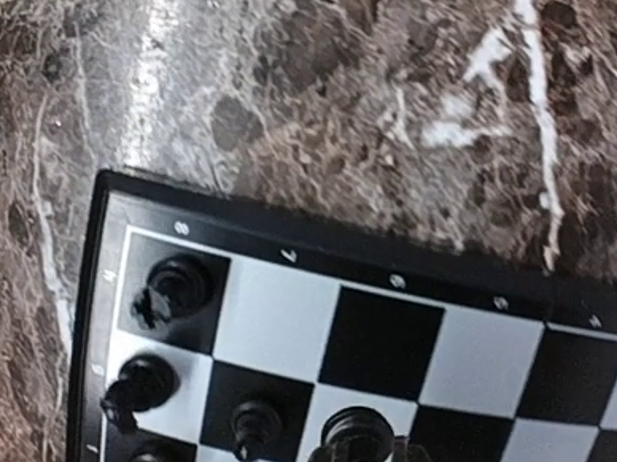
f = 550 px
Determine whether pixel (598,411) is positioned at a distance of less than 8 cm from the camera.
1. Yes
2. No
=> 2
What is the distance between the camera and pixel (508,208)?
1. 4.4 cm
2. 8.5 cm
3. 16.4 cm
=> 3
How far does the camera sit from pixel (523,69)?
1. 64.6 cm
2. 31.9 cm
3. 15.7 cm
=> 3
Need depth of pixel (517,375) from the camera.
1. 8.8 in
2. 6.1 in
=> 2
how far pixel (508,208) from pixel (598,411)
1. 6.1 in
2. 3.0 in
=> 2
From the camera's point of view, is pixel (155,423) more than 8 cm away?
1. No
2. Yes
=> 2
